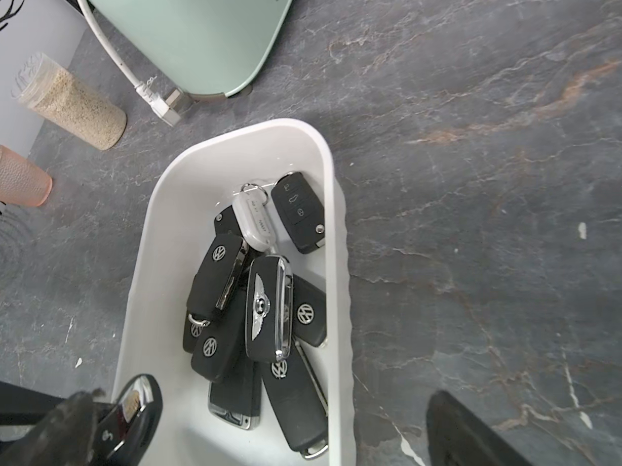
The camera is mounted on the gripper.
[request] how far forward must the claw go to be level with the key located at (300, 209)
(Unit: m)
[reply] 0.174 metres more.
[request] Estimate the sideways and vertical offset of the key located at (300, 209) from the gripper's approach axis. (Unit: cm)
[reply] Move 2.8 centimetres right and 3.4 centimetres down.
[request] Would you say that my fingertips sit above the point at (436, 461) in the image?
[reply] Yes.
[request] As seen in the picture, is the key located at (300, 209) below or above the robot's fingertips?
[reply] In the picture, the key located at (300, 209) is above the robot's fingertips.
